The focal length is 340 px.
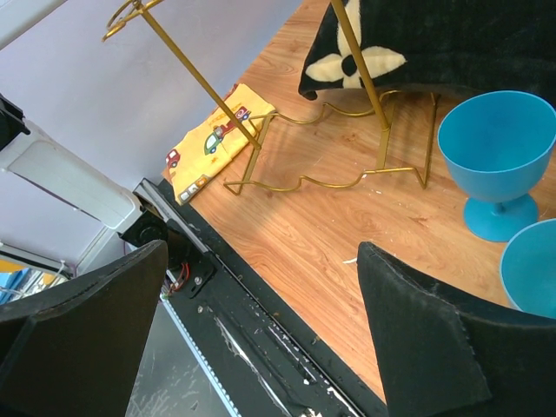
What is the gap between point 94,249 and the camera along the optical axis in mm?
833

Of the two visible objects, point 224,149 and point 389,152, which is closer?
point 389,152

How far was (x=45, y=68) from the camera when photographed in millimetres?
649

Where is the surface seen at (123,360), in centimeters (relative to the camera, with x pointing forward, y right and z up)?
(10.8, -4.9, -4.9)

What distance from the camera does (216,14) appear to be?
0.790 metres

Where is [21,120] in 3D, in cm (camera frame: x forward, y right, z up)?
(41.2, -31.4, 10.6)

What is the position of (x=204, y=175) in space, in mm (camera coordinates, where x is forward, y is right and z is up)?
(711, -149, 66)

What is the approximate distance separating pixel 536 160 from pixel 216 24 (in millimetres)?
760

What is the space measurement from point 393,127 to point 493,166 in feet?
0.693

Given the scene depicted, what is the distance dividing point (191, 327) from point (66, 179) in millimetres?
299

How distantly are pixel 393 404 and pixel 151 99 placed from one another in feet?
2.701

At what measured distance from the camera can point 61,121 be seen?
703 millimetres

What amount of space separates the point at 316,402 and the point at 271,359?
0.275 feet

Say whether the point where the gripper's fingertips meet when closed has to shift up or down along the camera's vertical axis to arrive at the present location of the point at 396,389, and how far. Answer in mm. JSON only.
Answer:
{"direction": "down", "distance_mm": 37}

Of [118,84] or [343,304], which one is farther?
[118,84]

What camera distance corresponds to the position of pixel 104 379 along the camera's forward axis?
9.6cm

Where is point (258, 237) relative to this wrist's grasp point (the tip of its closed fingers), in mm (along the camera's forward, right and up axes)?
(429, -23, -34)

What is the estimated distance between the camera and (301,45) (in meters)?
0.775

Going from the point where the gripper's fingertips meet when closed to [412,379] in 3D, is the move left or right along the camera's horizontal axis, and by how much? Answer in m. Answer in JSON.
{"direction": "right", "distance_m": 0.044}

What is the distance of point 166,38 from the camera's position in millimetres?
449

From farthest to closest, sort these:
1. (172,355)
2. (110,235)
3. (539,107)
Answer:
(110,235)
(172,355)
(539,107)

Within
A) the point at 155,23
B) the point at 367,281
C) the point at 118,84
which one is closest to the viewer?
the point at 367,281

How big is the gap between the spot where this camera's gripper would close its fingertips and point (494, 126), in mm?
284

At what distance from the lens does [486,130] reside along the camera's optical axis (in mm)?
318

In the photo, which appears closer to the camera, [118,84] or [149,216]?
[149,216]

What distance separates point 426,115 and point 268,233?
311 millimetres

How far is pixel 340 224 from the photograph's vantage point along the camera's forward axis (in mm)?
507
